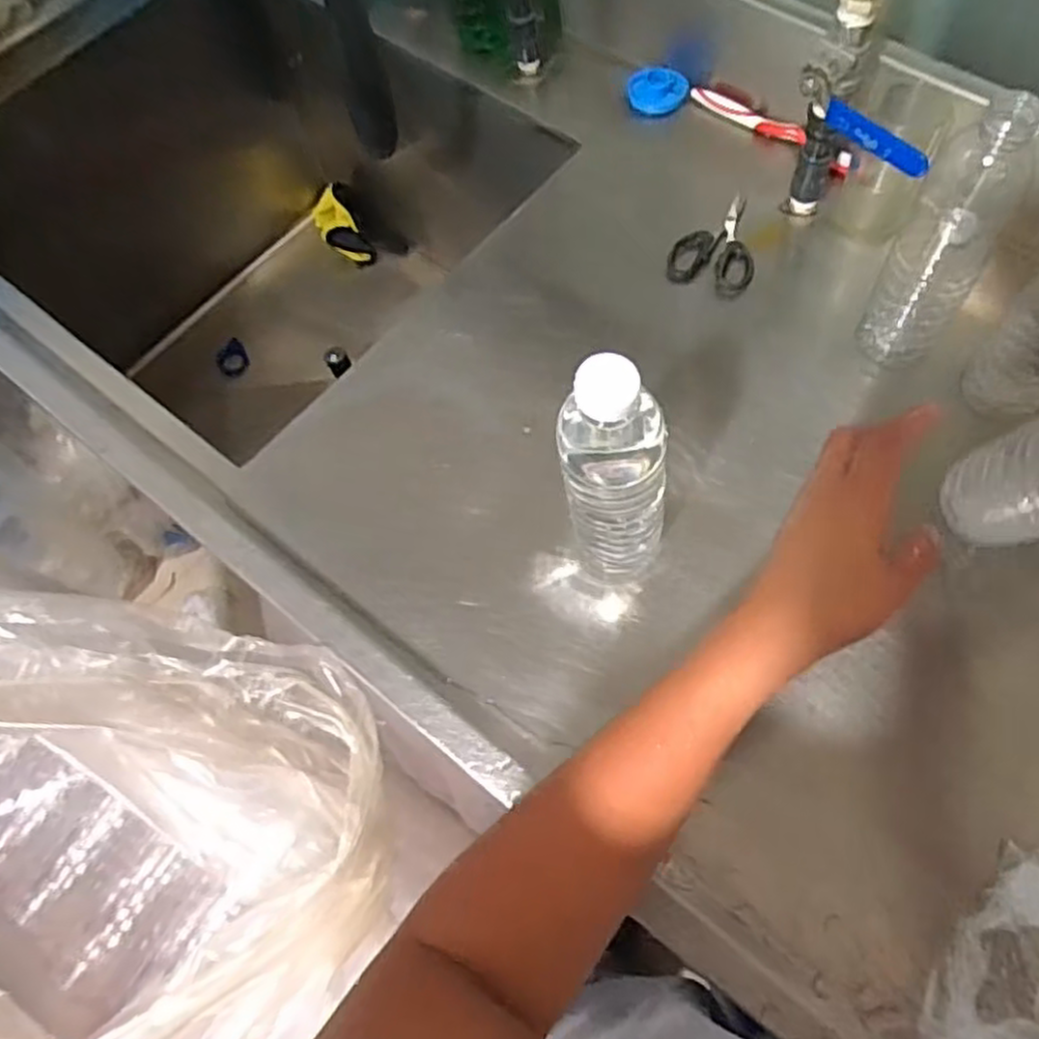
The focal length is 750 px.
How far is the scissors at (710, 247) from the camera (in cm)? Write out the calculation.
Edges: (734, 196), (734, 298)
True size across the view ~ 8.9 cm
Size in pixels = 298 - 196 = 102 px
Distance = focal length * true size / size in pixels = 750 * 8.9 / 102 = 65.4 cm
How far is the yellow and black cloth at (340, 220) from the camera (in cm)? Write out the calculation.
Edges: (325, 185), (369, 266)
True size across the view ~ 13.7 cm
Size in pixels = sqrt((369 - 325)**2 + (266 - 185)**2) = 92 px
Distance = focal length * true size / size in pixels = 750 * 13.7 / 92 = 111.7 cm
